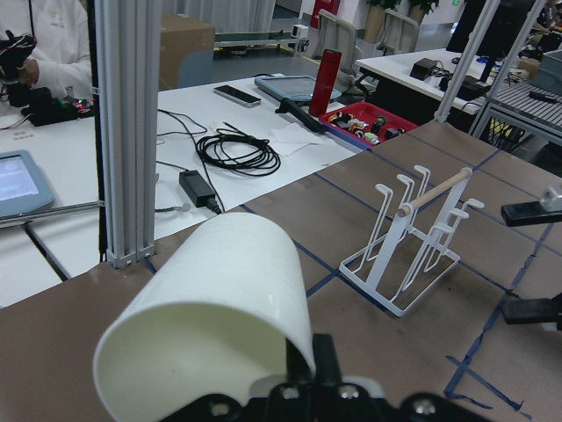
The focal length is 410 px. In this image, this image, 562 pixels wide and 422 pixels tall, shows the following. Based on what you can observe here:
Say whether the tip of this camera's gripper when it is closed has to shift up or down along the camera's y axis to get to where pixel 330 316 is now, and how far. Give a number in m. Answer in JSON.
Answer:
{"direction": "down", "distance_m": 0.101}

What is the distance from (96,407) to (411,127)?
4.332 ft

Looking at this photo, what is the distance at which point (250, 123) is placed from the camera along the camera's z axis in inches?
50.95

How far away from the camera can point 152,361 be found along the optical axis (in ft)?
0.525

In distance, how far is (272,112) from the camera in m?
1.405

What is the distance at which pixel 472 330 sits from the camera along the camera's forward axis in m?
0.662

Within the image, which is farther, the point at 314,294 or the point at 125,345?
the point at 314,294

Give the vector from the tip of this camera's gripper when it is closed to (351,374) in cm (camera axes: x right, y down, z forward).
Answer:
(8.0, 16.1, 39.0)

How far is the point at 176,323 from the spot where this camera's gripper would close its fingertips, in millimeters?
59

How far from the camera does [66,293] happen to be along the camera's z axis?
0.559 m

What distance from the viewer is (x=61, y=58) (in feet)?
4.331

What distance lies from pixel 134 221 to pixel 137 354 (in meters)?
0.450

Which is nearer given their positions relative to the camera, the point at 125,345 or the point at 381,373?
the point at 125,345

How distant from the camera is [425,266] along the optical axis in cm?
76.0

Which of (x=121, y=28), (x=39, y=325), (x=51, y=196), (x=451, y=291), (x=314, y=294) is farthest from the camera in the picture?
(x=51, y=196)

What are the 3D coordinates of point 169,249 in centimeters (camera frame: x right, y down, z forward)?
(-18.6, 5.9, 66.4)

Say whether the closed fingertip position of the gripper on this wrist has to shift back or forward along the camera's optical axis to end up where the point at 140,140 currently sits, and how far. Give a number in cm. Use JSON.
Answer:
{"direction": "forward", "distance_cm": 35.2}

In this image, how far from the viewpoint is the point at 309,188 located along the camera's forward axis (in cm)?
91.1

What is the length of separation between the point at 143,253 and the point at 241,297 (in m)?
0.538

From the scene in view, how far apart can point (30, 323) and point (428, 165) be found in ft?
3.263

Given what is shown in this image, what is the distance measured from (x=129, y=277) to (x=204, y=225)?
1.536 feet

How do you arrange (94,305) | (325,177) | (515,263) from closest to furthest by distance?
(94,305) < (515,263) < (325,177)

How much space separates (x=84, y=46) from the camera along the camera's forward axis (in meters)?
1.405

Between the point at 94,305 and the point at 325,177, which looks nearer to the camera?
the point at 94,305

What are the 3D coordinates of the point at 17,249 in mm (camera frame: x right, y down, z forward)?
(-458, 63, 699)

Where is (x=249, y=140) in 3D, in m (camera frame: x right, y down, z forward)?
(-0.096, -0.209, 1.177)

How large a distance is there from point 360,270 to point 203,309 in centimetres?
57.4
